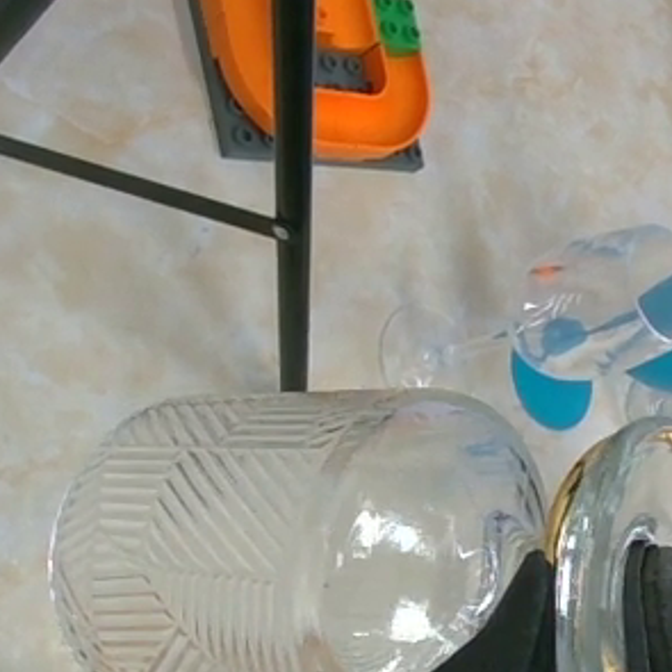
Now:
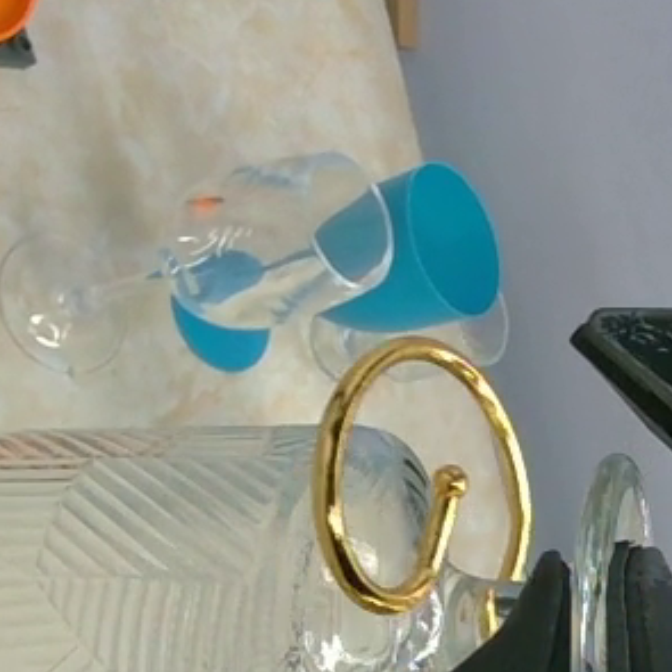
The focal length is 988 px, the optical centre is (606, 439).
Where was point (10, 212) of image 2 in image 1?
[394, 285]
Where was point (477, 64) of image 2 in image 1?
out of view
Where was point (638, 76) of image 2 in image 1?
out of view
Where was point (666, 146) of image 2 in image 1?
out of view
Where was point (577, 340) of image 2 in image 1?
out of view
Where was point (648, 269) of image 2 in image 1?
out of view
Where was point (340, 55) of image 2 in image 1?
[667, 159]
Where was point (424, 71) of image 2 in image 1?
out of view
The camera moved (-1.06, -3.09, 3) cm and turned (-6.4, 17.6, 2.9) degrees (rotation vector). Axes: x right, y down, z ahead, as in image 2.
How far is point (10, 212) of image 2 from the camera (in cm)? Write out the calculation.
Same point in image 1: (394, 285)
Lens distortion: too large to triangulate
Depth ≈ 46.4 cm
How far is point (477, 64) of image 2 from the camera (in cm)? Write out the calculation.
Same point in image 1: out of view, so can't triangulate
Depth ≈ 84.9 cm
